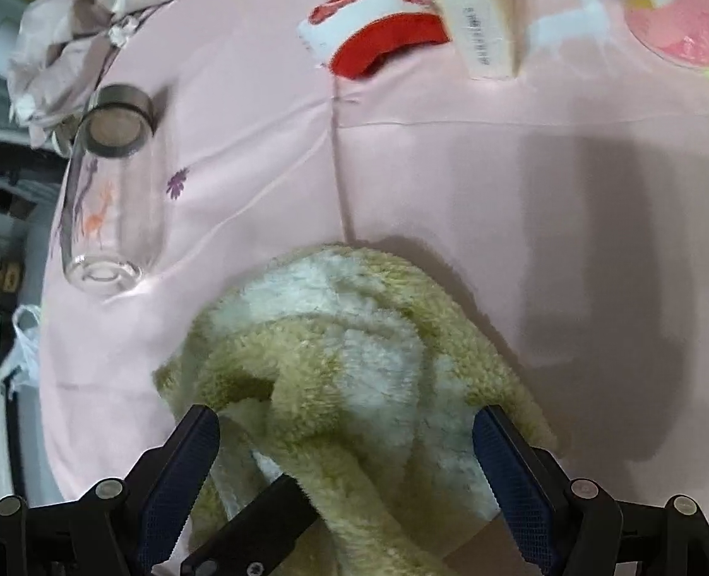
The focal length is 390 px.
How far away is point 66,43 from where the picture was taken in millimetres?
346

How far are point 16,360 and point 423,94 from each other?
988mm

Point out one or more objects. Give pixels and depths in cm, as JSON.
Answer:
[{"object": "towel", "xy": [350, 366], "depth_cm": 10.9}]

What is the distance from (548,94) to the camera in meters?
0.135

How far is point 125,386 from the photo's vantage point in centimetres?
21.9

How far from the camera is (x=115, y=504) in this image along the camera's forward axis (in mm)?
60

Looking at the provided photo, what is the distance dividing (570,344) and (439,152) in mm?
91

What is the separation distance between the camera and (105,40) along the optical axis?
14.86 inches

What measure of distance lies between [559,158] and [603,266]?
45 mm

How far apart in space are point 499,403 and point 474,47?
0.136 metres

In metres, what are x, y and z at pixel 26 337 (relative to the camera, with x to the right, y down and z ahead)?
(-0.705, 0.097, 0.613)

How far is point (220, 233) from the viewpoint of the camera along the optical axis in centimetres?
20.4

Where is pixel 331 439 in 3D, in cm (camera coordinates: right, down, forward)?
(-0.7, 4.3, 10.6)

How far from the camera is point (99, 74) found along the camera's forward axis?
39.9 cm

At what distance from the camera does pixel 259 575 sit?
83 millimetres

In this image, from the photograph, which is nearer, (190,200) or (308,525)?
(308,525)

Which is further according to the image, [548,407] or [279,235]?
[279,235]

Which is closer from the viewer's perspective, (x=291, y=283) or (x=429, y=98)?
(x=291, y=283)
